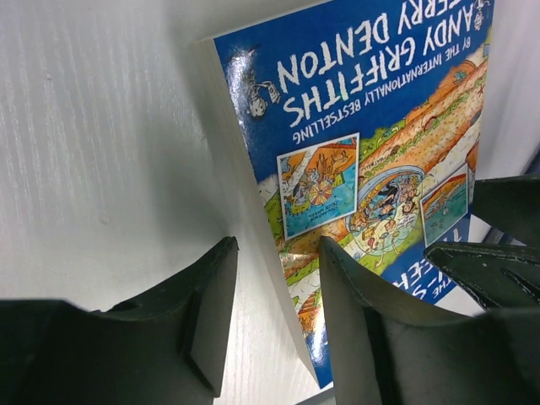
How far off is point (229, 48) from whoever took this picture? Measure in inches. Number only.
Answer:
3.9
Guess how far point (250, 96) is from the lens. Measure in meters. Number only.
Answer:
0.107
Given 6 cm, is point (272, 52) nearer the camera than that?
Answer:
Nope
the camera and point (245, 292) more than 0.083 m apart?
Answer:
Yep
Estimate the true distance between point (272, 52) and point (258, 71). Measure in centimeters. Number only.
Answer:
0.7
